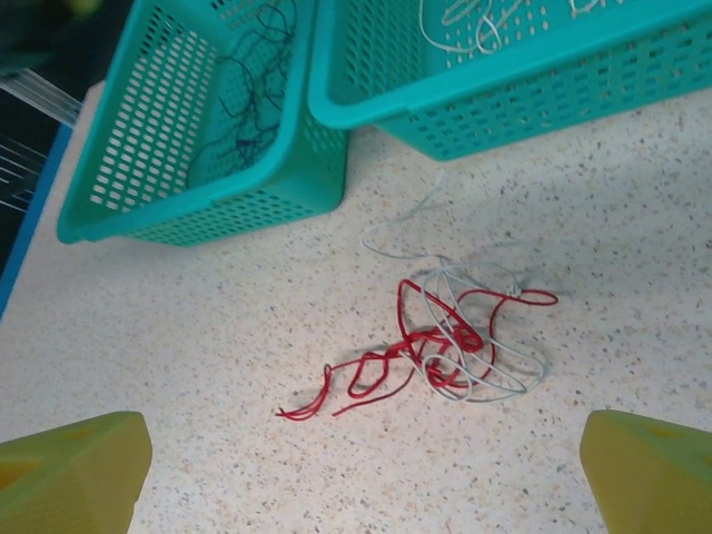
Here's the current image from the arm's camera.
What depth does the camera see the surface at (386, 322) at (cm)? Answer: Close to 29.3 centimeters.
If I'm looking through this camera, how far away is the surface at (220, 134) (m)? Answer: It's about 0.479 meters away.
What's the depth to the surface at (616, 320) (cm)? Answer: Close to 22.3 centimeters.
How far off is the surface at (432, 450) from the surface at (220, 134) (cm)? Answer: Roughly 39.3 centimeters in a straight line.
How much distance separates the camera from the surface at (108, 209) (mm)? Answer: Roughly 397 millimeters from the viewpoint.
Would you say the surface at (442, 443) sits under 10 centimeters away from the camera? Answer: no
